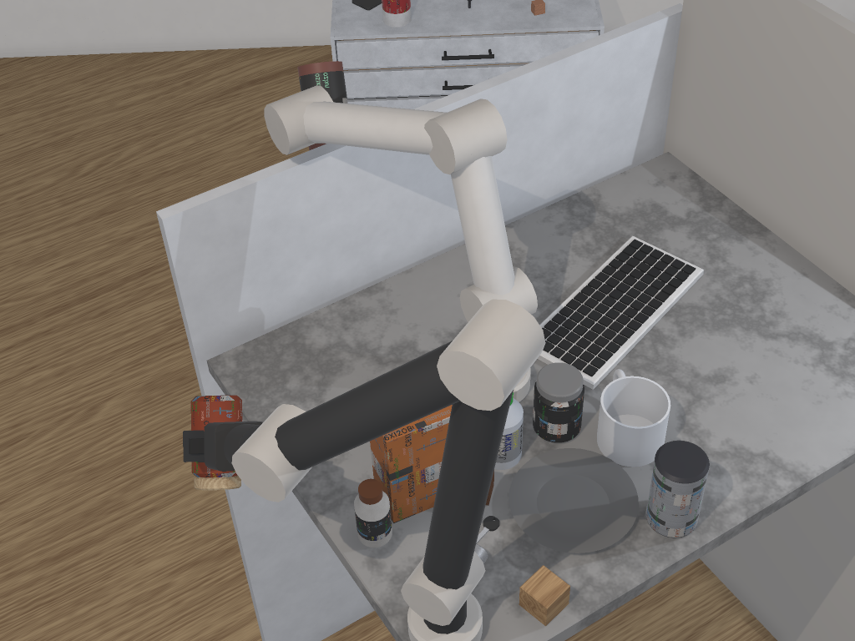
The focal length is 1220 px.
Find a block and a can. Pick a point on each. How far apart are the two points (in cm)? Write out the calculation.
Block: at (544, 595), depth ~ 145.1 cm
Can: at (677, 488), depth ~ 147.7 cm
Gap in the image plane ~ 20.4 cm
Depth gap = 147.7 - 145.1 = 2.6 cm
Straight-line distance = sqrt(gap in the image plane**2 + depth gap**2) = sqrt(20.4**2 + 2.6**2) = 20.6 cm
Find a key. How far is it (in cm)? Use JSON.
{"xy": [488, 526], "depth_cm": 157.0}
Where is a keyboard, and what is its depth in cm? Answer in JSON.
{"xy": [615, 309], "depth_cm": 182.2}
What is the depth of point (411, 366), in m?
1.110
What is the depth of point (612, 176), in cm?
209.7
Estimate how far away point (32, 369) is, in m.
3.066
